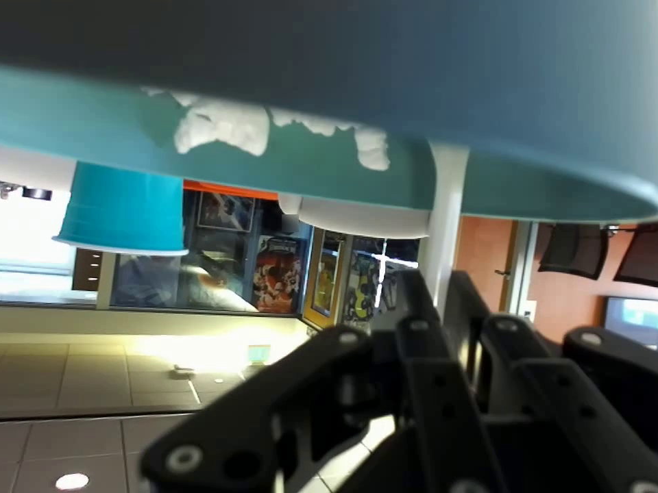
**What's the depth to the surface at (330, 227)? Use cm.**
150.6

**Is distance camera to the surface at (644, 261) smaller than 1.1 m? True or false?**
false

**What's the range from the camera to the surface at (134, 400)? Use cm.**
461.2

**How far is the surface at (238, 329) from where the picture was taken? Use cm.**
628.3

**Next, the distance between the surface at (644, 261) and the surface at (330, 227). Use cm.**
222.1

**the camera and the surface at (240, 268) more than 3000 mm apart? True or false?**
true

